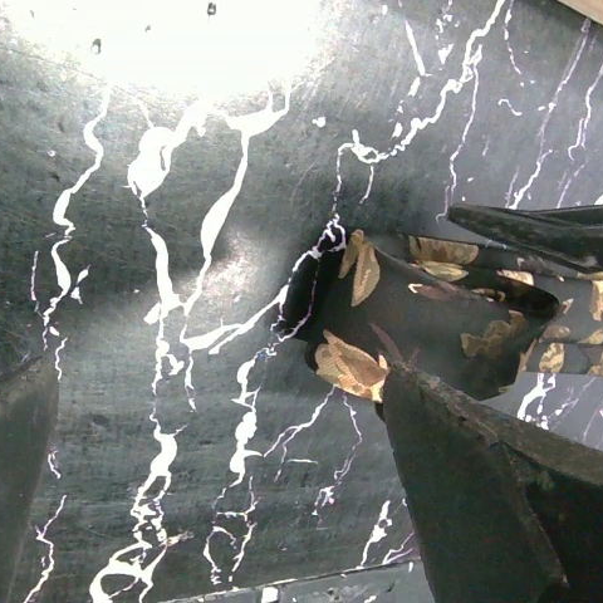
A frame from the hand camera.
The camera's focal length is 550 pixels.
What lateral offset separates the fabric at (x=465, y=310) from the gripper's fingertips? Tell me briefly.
Probably 7.6 cm right.
